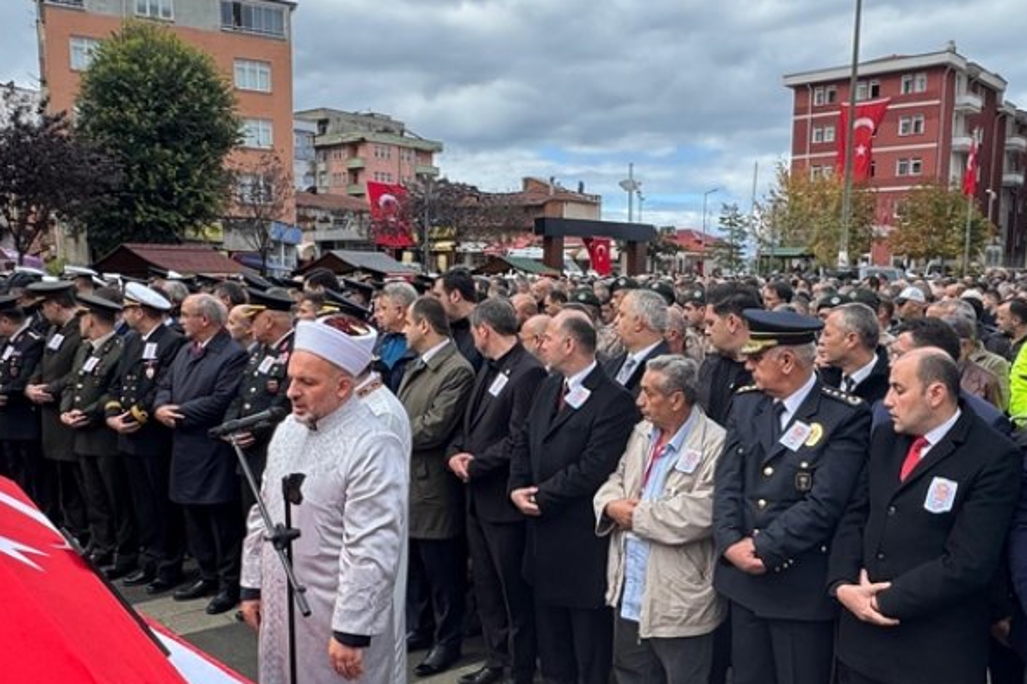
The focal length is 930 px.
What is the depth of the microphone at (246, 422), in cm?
331.8
